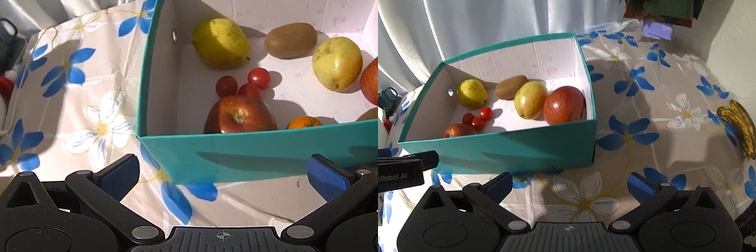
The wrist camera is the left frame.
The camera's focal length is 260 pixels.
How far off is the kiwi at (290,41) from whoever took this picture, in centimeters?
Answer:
31.4 cm
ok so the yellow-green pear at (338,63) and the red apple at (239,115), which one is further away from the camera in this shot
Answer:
the yellow-green pear
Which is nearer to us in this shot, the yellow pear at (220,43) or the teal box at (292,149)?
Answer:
the teal box
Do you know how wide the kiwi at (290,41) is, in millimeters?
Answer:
45 mm
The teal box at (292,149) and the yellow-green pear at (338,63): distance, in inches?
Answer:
5.3 in
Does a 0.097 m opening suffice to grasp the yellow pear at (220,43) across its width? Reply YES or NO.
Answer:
YES
